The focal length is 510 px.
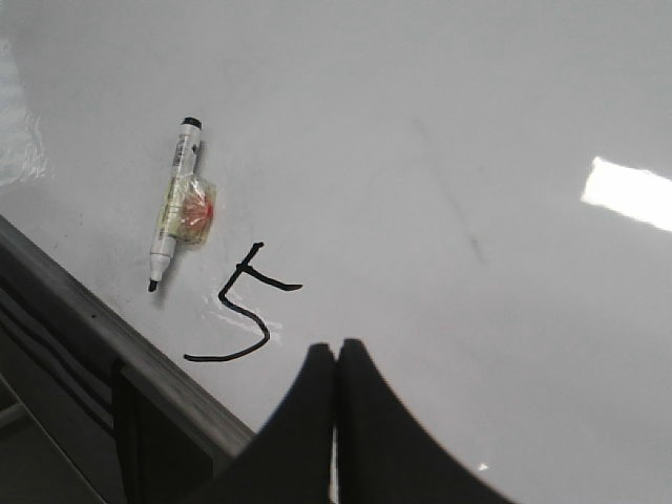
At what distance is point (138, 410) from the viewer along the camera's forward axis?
20.80 inches

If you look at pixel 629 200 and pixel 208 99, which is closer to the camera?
pixel 629 200

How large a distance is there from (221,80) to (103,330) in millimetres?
209

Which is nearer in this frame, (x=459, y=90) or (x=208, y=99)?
(x=459, y=90)

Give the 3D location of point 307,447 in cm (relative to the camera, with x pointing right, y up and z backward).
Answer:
(-0.5, -2.9, -7.3)

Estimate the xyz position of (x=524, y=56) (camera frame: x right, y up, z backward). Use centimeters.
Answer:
(11.2, 11.3, -31.6)

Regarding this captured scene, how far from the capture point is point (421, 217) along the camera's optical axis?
0.309 metres

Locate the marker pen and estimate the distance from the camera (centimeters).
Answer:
(184, 159), 36.6 centimeters

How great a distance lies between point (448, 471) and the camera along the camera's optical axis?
0.221ft

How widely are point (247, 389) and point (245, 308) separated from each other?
0.051 m

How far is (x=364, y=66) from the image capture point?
36.1 cm

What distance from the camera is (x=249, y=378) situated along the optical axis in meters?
0.317

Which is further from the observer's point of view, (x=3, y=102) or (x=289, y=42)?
(x=3, y=102)

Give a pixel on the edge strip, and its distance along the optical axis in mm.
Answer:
[117, 352], 358 mm

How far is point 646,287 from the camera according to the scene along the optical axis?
0.826 feet

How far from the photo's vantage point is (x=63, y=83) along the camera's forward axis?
48.8 cm

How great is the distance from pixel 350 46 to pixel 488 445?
0.902 feet

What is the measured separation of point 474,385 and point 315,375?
19.4cm

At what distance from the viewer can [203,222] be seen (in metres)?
0.362
